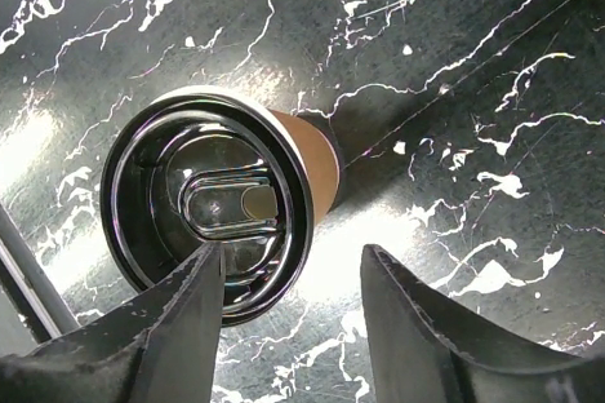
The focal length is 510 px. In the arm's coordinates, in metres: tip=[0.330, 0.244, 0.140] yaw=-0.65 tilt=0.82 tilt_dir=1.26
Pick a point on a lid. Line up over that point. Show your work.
Lid: pixel (203, 169)
Where the gripper would land: (375, 199)
Gap right in the image ≈ -0.053 m
Gap up in the image ≈ 0.021 m
Image right, in the arm's axes = (cos(yaw), sin(yaw)) = (cos(-0.65), sin(-0.65)) = (0.796, -0.605)
Image up, in the arm's axes = (-sin(yaw), cos(yaw)) = (0.605, 0.796)
Move = gap right × image right + gap up × image up = -0.053 × (0.796, -0.605) + 0.021 × (0.605, 0.796) = (-0.029, 0.049) m
Goal = tip + move = (0.330, 0.244) + (-0.029, 0.049) = (0.301, 0.293) m
Distance to move = √((-0.029)² + 0.049²) = 0.057 m
Lined up before the move (within 0.02 m)? 0.057 ≥ 0.02, so no
